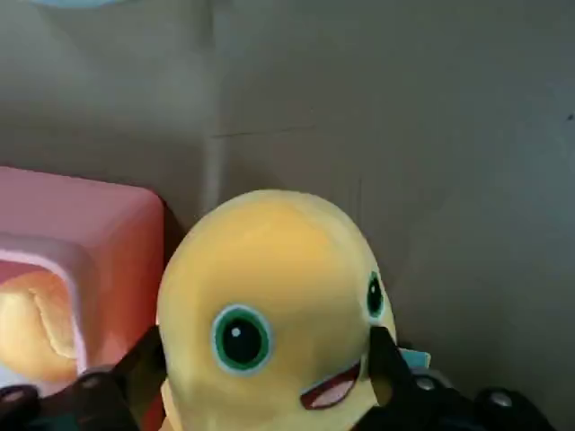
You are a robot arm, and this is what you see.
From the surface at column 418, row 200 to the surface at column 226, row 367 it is 14.5 centimetres.
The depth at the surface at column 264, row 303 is 11.8 centimetres.
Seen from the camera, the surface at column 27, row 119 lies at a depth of 20.0 centimetres.
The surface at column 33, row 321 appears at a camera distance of 19.8 centimetres.
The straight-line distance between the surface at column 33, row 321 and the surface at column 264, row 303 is 16.2 centimetres.
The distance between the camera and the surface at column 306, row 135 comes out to 19.6 centimetres.
